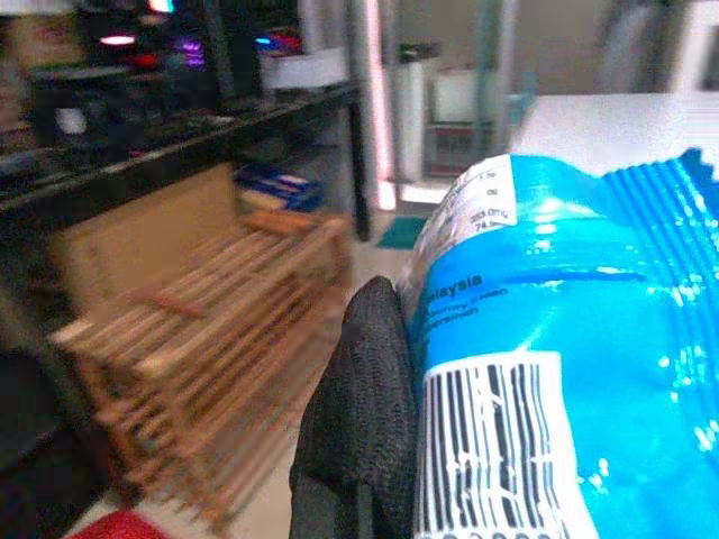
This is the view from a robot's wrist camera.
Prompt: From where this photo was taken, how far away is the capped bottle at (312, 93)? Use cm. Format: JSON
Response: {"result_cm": null}

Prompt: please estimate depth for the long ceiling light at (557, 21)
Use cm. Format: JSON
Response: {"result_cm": null}

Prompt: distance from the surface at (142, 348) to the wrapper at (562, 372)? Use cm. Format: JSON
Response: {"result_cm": 78.8}

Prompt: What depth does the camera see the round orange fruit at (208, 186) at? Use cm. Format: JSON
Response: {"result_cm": null}

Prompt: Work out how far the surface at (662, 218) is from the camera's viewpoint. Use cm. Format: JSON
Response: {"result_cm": 8.2}

